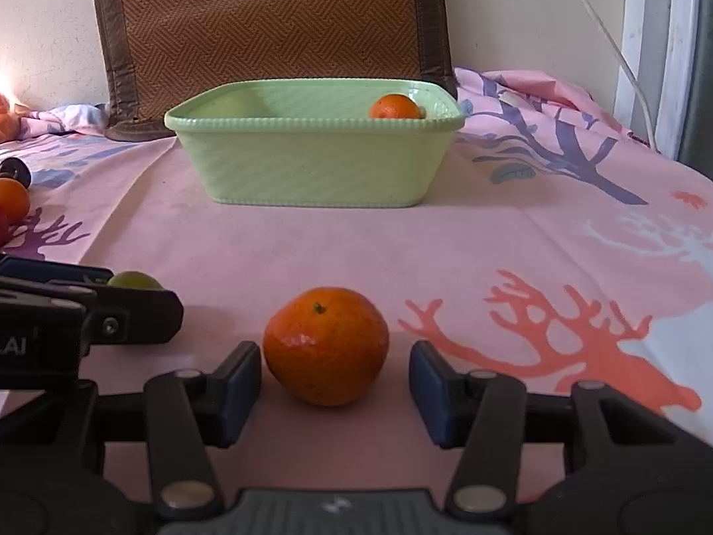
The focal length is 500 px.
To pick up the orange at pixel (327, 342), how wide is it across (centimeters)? ~3.3cm.
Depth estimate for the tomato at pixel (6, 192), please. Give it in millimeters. ~258mm.
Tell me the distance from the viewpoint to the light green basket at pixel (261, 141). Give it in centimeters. ~25.2cm.
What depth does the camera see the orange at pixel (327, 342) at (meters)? ~0.125m.
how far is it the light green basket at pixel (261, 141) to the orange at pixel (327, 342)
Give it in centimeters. ~15.2cm.
